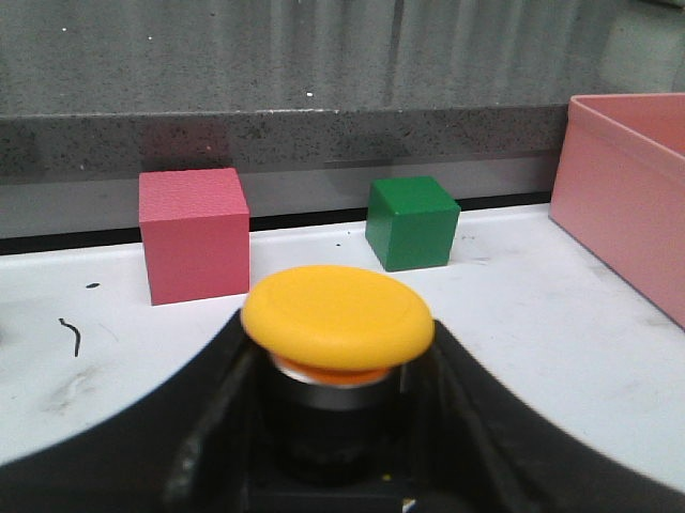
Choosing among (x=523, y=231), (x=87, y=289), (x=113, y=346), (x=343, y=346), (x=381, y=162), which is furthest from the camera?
(x=523, y=231)

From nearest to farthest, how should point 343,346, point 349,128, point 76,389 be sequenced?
1. point 343,346
2. point 76,389
3. point 349,128

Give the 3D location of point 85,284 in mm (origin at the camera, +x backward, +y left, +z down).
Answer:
(-331, 162, 33)

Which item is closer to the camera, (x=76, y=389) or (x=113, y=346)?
(x=76, y=389)

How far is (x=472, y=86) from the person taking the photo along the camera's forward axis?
44.2 cm

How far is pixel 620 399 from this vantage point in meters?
0.29

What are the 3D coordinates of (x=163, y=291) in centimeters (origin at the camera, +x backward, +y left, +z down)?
(-31.6, 10.8, 3.5)

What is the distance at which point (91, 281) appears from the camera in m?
0.33

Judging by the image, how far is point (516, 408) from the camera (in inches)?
3.07

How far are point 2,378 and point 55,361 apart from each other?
0.02 meters

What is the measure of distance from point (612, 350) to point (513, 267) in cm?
8.9

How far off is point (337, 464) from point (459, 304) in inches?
10.32

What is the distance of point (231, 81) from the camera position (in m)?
0.40

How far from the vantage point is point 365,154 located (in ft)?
1.28

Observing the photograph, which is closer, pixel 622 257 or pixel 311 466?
pixel 311 466

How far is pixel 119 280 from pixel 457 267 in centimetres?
23.0

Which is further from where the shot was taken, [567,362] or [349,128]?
[349,128]

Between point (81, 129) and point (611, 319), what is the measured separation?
355 mm

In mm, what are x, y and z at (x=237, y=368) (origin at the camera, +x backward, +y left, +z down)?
(-87, 17, 22)

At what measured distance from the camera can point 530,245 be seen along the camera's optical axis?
413 mm

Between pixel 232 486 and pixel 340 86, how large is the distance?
36.7 centimetres

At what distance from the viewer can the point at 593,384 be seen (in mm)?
295

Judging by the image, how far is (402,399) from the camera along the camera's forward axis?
10.0 cm
